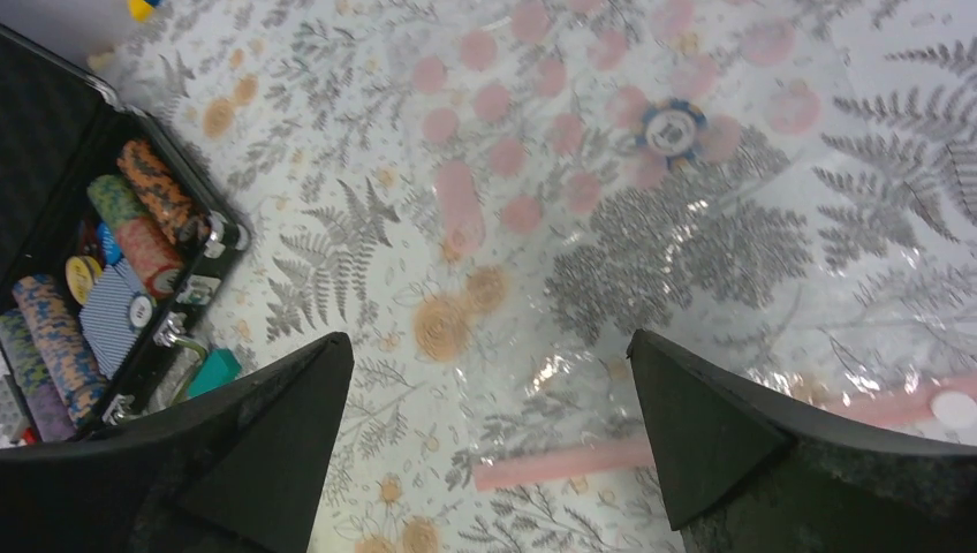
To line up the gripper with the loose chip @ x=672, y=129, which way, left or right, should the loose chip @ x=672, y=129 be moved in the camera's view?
left

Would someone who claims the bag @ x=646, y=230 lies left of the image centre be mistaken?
yes

